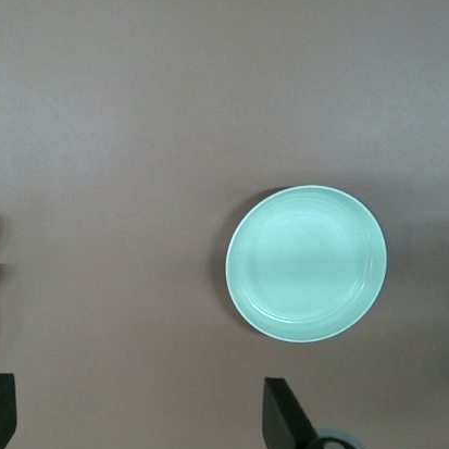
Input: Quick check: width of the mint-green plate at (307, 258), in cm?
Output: Looks like 19.6 cm.
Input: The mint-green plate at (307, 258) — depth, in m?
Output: Estimated at 0.534 m.
